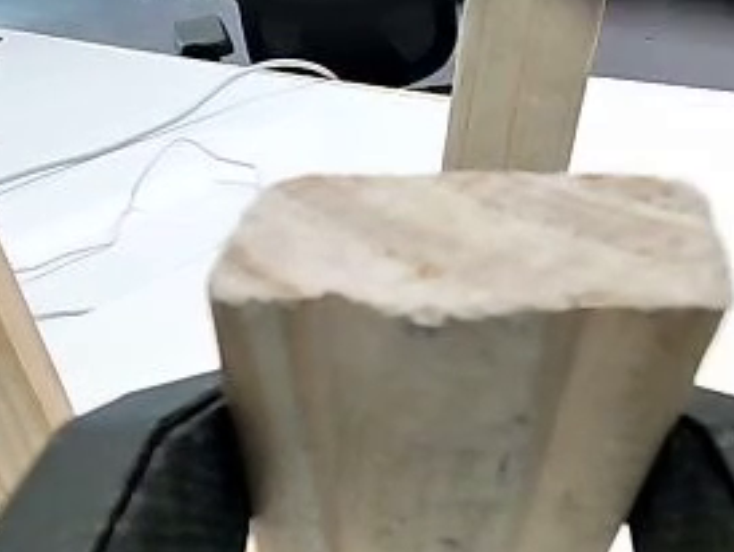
Distance of the spot at pixel column 188, row 384 from the lens? In m, please. Number only.
=> 0.083
Tell me how far it is between the spot at pixel column 368, row 239 and the spot at pixel column 711, row 400. In m, please. Number only.
=> 0.037
Quick one: depth of the spot at pixel column 590, row 427? In m, please. Number only.
=> 0.072
Estimate the distance from the camera to the spot at pixel column 368, row 239. In m, please. Number only.
=> 0.074
Please tell me the depth of the spot at pixel column 652, row 132 as seen from the camera. In m, please. Number only.
=> 0.692
Depth to the spot at pixel column 421, row 419, please. In m, please. Number only.
=> 0.073
